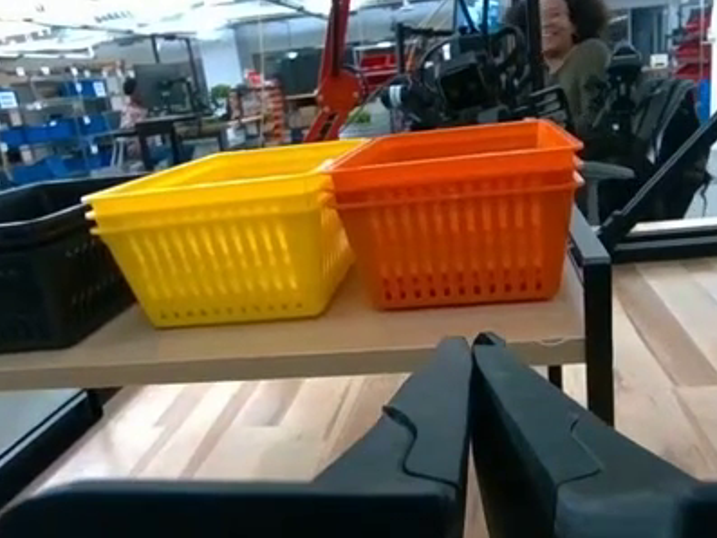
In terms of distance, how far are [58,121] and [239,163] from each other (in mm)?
4791

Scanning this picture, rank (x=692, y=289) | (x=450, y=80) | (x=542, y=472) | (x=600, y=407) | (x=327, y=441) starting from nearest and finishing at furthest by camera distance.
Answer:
(x=542, y=472)
(x=600, y=407)
(x=327, y=441)
(x=450, y=80)
(x=692, y=289)

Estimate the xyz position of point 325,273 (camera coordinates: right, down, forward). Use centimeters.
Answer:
(-1.5, 0.2, 29.6)

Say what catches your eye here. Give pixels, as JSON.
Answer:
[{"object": "person", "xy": [566, 17]}]

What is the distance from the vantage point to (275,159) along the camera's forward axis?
16.37 inches

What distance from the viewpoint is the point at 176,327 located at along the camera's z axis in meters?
0.317

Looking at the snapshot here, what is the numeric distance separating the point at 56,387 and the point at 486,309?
211 mm

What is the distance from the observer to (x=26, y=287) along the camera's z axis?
29.6 centimetres

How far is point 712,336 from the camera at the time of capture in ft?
1.673

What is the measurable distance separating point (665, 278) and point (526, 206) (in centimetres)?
49.9

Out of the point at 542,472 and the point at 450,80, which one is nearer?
the point at 542,472

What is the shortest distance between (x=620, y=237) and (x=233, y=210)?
1.958 feet

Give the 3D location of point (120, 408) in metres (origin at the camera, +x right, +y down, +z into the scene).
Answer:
(-0.217, 0.129, 0.565)

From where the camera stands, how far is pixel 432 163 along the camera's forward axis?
25.4 centimetres

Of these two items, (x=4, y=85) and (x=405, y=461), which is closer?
(x=405, y=461)

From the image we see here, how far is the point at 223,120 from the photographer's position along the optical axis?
4755mm

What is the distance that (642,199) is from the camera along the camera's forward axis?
69.6cm

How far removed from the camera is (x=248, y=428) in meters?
0.494
